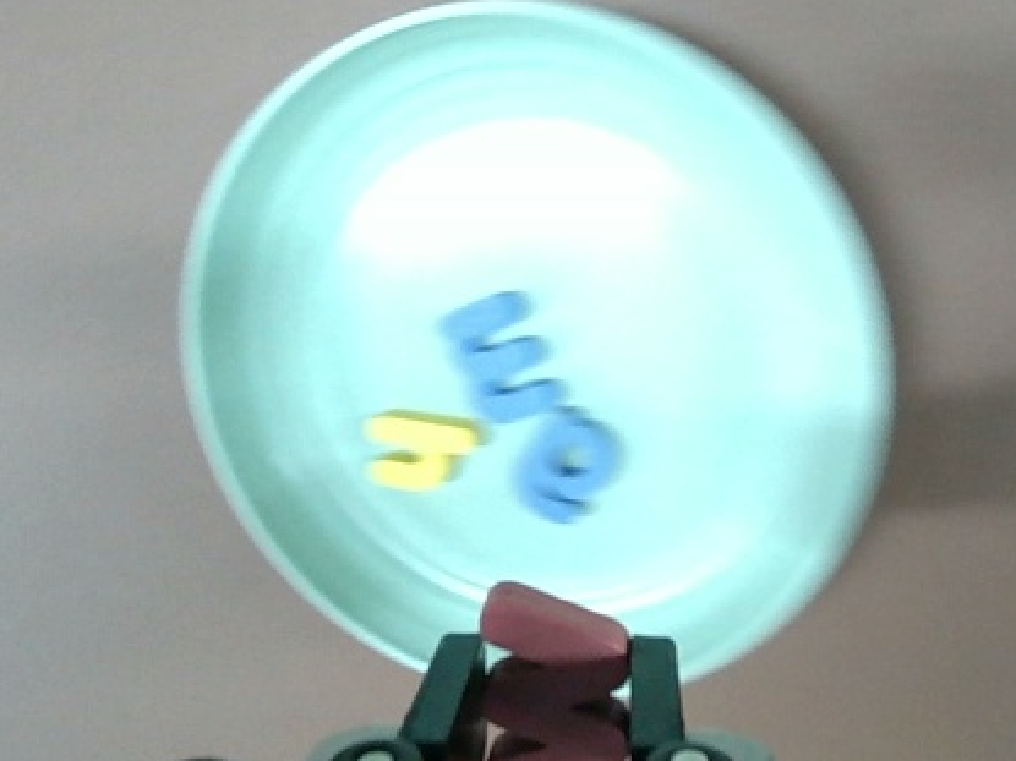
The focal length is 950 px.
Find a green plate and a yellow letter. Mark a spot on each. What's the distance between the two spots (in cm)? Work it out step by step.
Green plate: pixel (292, 157), depth ≈ 26.7 cm
Yellow letter: pixel (424, 451), depth ≈ 28.8 cm
Offset in the image plane ≈ 9.1 cm
Depth offset = 28.8 - 26.7 = 2.1 cm
Straight-line distance = sqrt(offset in the image plane^2 + depth offset^2) = sqrt(9.1^2 + 2.1^2) = 9.3 cm
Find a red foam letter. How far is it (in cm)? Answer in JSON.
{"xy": [549, 657], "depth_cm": 14.6}
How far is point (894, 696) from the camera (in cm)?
28.4
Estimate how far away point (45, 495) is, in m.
0.34
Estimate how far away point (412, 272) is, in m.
0.28
